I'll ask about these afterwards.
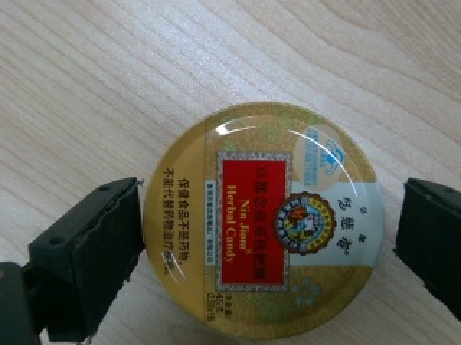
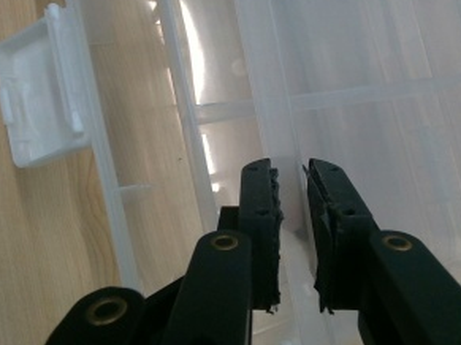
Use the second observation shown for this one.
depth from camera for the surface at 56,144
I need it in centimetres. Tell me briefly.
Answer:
The depth is 17.5 centimeters.
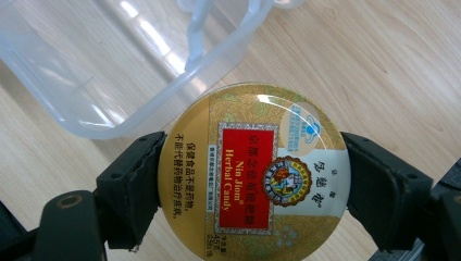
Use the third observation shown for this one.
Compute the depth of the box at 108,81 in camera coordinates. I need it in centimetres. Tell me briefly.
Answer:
It's 25.8 centimeters away.
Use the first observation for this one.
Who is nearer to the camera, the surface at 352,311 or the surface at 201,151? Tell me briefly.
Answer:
The surface at 201,151 sits closer.
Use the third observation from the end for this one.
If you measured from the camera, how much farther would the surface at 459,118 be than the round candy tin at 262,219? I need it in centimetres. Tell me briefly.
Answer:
It's 2.0 centimeters deeper.
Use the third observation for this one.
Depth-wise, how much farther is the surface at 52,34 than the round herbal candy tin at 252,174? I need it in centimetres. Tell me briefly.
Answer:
Approximately 18.0 centimeters.
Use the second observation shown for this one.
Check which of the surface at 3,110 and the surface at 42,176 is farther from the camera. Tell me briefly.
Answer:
That would be the surface at 42,176.
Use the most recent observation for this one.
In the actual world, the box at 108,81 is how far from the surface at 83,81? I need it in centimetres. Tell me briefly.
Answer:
Roughly 2.6 centimeters in a straight line.
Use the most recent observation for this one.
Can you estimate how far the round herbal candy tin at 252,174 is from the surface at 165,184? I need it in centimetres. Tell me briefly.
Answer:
About 3.0 centimeters.
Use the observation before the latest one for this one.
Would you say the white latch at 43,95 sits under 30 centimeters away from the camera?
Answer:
Yes
